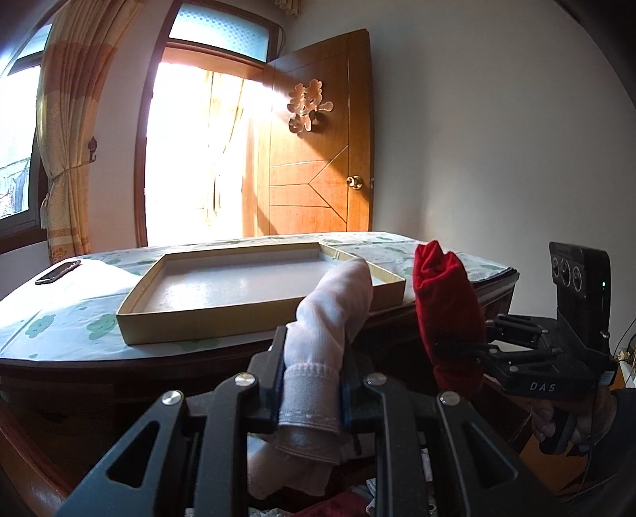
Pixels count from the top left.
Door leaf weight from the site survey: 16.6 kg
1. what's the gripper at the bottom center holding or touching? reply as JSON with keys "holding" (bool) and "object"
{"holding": true, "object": "rolled white cloth item"}
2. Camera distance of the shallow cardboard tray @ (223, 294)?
Looks like 0.305 metres.
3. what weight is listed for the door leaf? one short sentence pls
The door leaf is listed at 16.6 kg.
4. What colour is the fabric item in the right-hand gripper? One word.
Red
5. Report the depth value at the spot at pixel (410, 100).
The depth is 0.882 metres.
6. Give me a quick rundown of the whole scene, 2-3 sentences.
A shallow open box sits on a table covered with a leaf-patterned cloth, with a dark phone-like object near the left edge. Two grippers are in front of the table, one with a rolled white cloth item and the other, held by a person on the right, with a red one. Behind them are a bright doorway with an open wooden door and a curtained window.
